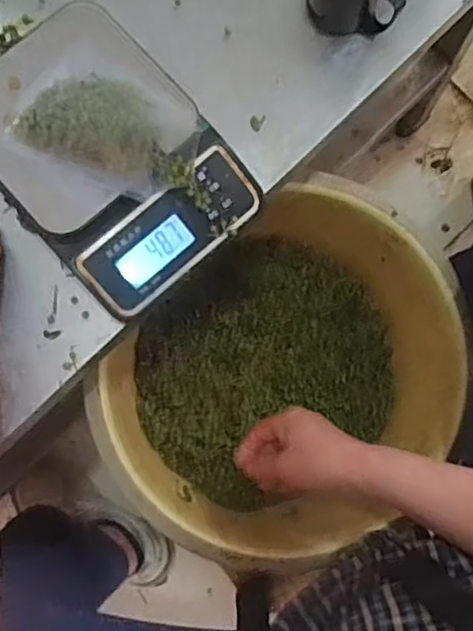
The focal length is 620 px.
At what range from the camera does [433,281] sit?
0.613 meters

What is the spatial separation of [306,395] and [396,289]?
0.509 ft

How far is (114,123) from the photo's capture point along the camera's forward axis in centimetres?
42.8

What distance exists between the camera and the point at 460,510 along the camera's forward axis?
414mm

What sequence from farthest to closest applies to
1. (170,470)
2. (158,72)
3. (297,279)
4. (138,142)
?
(297,279) > (170,470) > (158,72) > (138,142)

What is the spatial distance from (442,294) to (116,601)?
627 mm

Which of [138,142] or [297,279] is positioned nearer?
[138,142]

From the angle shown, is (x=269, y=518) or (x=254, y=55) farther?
(x=269, y=518)

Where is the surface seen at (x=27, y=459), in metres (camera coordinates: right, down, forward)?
(-0.278, 0.193, 0.833)

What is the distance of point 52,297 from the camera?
0.499 m

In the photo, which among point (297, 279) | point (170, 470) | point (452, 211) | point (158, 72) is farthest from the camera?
point (452, 211)

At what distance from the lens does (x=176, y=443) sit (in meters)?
0.639

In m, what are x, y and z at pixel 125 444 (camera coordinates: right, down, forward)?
(-0.102, 0.120, 0.575)

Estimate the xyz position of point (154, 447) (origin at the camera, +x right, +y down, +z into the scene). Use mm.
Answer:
(-84, 136, 637)

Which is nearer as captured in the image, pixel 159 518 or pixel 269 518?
pixel 159 518

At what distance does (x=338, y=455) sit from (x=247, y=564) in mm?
147

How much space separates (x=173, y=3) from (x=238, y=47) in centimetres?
7.2

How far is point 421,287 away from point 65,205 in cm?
36.4

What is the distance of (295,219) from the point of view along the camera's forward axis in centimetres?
69.1

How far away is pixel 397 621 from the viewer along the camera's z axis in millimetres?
396

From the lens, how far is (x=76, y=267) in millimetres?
468

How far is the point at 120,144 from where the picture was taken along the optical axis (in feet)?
1.412

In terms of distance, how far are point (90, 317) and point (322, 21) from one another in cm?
31.6
